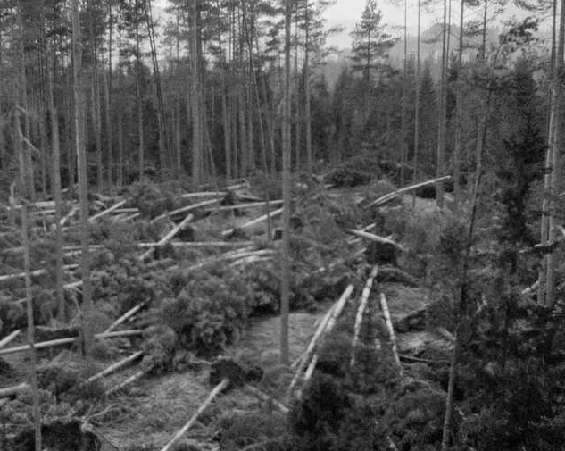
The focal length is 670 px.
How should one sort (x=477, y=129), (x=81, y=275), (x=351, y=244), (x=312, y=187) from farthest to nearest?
(x=312, y=187) > (x=351, y=244) > (x=81, y=275) > (x=477, y=129)

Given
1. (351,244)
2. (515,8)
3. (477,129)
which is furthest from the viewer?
(351,244)

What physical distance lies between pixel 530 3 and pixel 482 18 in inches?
463

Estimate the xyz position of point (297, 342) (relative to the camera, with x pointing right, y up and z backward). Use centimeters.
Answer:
(37, -291, -1653)

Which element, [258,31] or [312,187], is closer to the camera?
[312,187]

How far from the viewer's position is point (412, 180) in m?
37.0

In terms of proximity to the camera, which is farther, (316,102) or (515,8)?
(316,102)

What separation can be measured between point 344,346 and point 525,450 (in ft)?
10.7

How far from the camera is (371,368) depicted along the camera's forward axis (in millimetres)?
9695

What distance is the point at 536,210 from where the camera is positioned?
36.9 ft

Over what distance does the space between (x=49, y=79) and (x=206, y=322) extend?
75.5 feet

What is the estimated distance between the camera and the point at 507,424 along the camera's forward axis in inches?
411

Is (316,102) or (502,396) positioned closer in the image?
(502,396)

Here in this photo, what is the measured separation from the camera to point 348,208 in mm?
27450

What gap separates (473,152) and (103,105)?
133 feet

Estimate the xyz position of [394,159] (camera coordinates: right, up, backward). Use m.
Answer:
(7.39, 4.29, -44.95)

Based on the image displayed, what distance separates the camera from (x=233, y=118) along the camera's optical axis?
44.1 metres

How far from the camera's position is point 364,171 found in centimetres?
3881

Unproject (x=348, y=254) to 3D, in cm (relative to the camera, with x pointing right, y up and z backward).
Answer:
(216, -99, -2212)

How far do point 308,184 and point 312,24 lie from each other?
39.2 ft

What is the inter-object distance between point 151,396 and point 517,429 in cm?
714

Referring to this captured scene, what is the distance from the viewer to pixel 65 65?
39.4 metres

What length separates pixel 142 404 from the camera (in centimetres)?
1326
